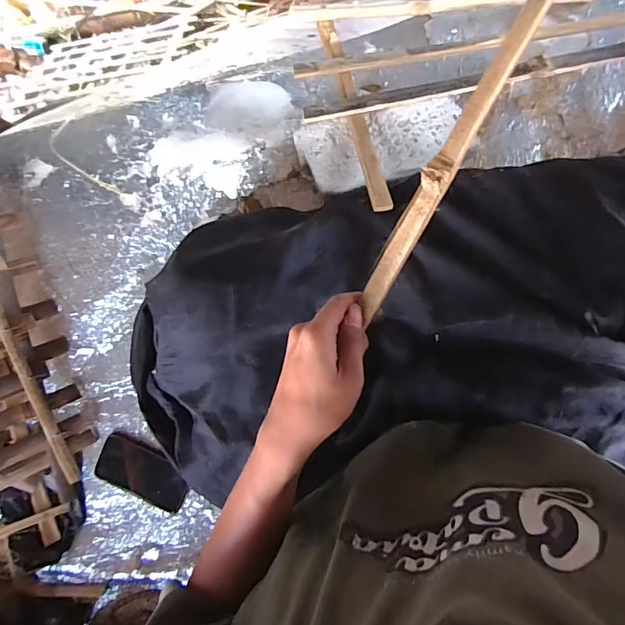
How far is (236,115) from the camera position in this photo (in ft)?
2.335

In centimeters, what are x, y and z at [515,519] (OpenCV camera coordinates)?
(13.0, 13.2, 28.1)

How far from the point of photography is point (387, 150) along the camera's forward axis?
2.013 ft

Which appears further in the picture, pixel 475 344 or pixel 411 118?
pixel 411 118

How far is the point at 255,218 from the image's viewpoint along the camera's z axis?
645 millimetres

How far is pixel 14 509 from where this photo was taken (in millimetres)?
709

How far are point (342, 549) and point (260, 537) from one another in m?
0.095

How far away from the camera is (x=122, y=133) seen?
2.392 ft

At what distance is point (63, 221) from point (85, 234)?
49 millimetres

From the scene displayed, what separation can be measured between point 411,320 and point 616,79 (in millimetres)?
503

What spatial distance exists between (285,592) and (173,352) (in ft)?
1.045

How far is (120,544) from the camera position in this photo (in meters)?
0.730

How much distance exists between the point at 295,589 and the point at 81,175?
710mm

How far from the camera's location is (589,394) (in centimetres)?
46.9

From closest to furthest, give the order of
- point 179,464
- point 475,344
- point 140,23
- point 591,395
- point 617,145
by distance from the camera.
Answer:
point 591,395
point 475,344
point 179,464
point 617,145
point 140,23

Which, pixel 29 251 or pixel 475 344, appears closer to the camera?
pixel 475 344

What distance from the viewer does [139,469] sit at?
0.734m

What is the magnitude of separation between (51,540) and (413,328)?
67.7 cm

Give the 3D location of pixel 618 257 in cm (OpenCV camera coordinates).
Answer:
(31.7, -5.7, 45.7)

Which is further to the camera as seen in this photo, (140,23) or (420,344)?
(140,23)

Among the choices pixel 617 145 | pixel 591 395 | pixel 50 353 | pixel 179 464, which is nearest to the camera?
pixel 591 395

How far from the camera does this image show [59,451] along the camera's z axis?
689 millimetres

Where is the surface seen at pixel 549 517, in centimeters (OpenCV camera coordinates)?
(14.8, 12.8, 27.6)
